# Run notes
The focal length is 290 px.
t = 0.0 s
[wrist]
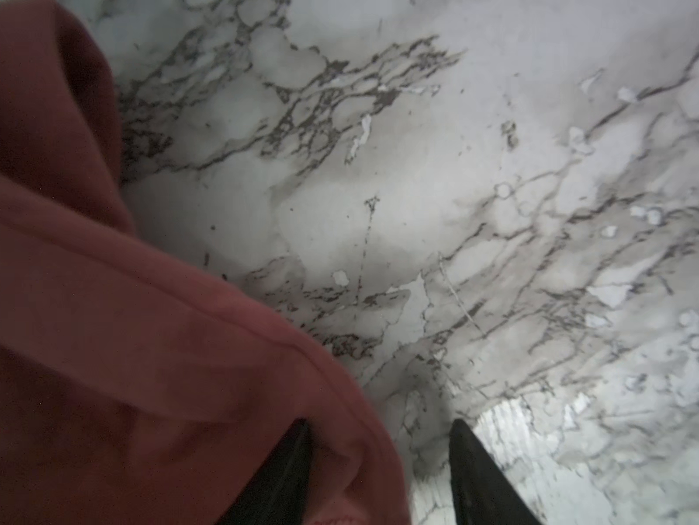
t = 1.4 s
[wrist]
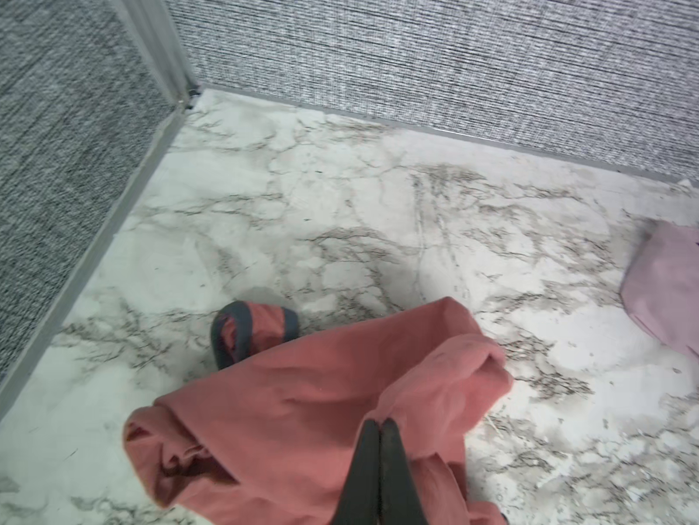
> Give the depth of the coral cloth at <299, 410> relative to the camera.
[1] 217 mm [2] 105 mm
1
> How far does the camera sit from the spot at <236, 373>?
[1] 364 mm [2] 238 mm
2
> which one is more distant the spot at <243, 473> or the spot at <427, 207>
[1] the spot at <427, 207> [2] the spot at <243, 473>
1
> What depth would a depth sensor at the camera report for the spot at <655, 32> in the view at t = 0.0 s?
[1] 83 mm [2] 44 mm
1
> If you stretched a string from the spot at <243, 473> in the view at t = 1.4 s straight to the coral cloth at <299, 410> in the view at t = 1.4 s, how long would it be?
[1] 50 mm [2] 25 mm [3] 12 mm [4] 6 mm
1
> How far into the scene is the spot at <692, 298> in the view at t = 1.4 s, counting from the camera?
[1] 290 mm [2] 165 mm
1
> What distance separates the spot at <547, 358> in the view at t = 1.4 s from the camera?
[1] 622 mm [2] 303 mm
2
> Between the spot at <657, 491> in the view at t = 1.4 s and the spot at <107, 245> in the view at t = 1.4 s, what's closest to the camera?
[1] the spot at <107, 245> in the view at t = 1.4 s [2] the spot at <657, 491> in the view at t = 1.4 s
2
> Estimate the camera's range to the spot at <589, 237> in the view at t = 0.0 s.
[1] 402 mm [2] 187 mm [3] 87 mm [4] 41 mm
3
